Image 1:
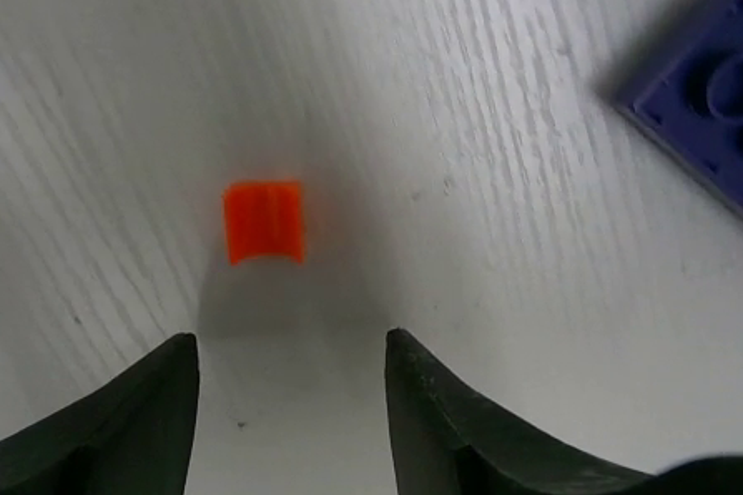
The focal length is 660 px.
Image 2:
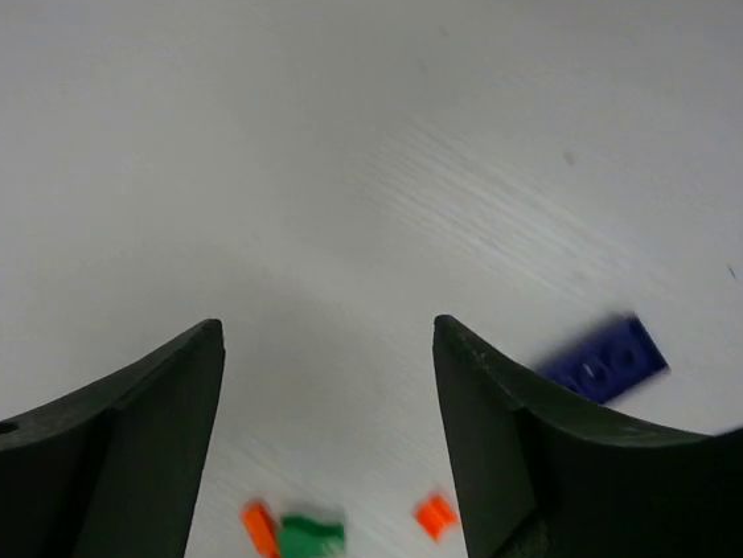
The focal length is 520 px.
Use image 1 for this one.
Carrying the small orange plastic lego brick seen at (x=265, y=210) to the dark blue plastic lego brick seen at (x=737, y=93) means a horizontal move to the right in the frame.
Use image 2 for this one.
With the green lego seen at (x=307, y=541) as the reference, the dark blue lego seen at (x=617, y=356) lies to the right in the picture.
